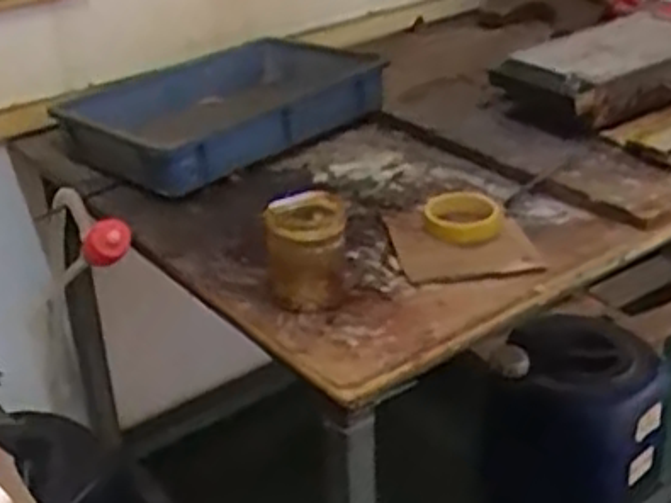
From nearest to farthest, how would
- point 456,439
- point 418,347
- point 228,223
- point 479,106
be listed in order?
point 418,347, point 228,223, point 479,106, point 456,439

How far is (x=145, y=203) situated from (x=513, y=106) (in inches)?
22.44

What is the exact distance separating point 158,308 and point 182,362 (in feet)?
0.394

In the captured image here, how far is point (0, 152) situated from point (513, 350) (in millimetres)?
939

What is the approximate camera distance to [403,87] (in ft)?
5.528

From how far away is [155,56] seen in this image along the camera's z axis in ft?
4.991

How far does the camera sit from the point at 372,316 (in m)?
1.013

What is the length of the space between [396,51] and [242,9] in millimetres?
313

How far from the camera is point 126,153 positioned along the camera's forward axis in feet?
4.069

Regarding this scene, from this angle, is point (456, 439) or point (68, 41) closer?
point (68, 41)

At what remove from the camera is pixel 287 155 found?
52.71 inches

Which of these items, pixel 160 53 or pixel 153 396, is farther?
pixel 153 396

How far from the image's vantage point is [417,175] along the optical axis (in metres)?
1.302

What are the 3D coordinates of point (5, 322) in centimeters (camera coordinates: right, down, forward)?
(-55.0, 11.8, 157.6)

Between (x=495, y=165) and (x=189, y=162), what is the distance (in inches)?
16.43

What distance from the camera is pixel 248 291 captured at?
3.482 feet

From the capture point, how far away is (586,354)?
172.1 centimetres

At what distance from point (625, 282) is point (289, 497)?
1.187m

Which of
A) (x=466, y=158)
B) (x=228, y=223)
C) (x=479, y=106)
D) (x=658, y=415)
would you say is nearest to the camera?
(x=228, y=223)

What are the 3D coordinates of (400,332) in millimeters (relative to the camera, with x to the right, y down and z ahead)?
(66, 82, 976)

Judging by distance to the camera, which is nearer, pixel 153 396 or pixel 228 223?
pixel 228 223

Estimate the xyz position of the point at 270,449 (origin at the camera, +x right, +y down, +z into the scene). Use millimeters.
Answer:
(-119, 364, 1750)

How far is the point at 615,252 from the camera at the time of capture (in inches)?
43.99
